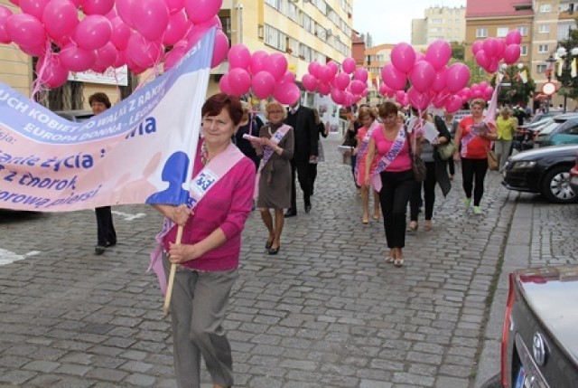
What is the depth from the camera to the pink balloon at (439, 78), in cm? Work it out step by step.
Edges: (445, 67), (437, 92)
True size across the line of sight ≈ 34.3 cm
Apparent size = √((445 − 437)² + (92 − 67)²) = 26 px
Focal length ≈ 630 px
Distance = focal length × true size ÷ apparent size = 630 × 34.3 ÷ 26 = 831.1 cm
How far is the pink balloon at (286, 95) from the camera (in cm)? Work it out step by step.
Edges: (272, 94), (300, 94)
True size across the line of sight ≈ 39.2 cm
Apparent size = 300 − 272 = 28 px
Distance = focal length × true size ÷ apparent size = 630 × 39.2 ÷ 28 = 882.0 cm
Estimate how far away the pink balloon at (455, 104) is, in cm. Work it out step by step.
Edges: (458, 95), (448, 112)
True size across the line of sight ≈ 30.8 cm
Apparent size = √((458 − 448)² + (112 − 95)²) = 20 px
Distance = focal length × true size ÷ apparent size = 630 × 30.8 ÷ 20 = 970.2 cm
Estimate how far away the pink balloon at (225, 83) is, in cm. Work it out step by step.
Edges: (226, 73), (230, 94)
True size across the line of sight ≈ 30.1 cm
Apparent size = √((230 − 226)² + (94 − 73)²) = 21 px
Distance = focal length × true size ÷ apparent size = 630 × 30.1 ÷ 21 = 903.0 cm
